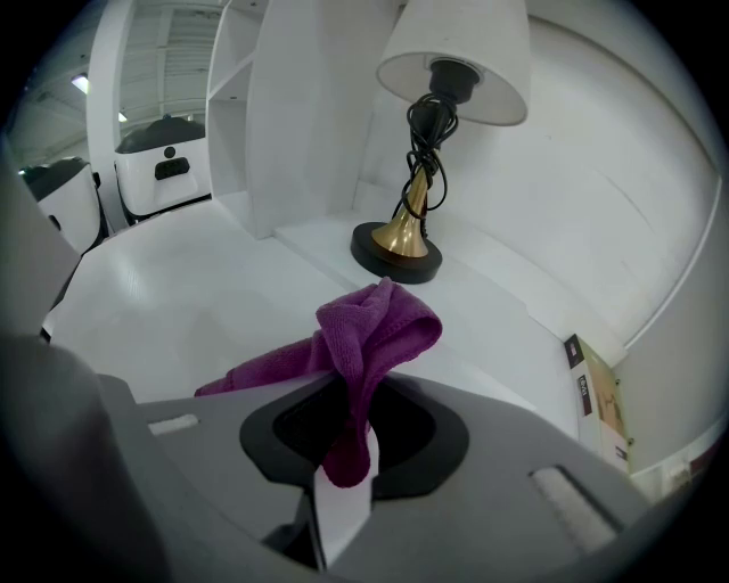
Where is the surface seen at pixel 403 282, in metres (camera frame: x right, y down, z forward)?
(0.050, -0.003, 0.201)

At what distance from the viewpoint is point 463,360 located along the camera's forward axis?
0.146 metres

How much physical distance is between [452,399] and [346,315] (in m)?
0.069

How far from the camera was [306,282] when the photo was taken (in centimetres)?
19.3

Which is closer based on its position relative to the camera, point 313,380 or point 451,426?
point 451,426

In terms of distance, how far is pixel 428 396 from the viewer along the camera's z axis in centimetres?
6.7

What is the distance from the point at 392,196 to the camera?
1.024ft

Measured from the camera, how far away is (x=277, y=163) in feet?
0.621

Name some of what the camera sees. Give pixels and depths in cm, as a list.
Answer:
- purple cloth [365, 336]: 9.8 cm

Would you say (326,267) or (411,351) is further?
(326,267)

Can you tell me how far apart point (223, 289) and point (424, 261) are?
0.238 m

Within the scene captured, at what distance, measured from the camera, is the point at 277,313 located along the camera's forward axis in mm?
156

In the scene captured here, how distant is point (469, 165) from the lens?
219mm

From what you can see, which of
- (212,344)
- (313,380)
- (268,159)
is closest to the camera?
(313,380)

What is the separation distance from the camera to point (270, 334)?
139mm

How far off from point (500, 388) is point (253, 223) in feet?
1.196

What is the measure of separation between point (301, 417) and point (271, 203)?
0.259m

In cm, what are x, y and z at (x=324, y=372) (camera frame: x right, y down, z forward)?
(-2.2, 5.1, 9.3)
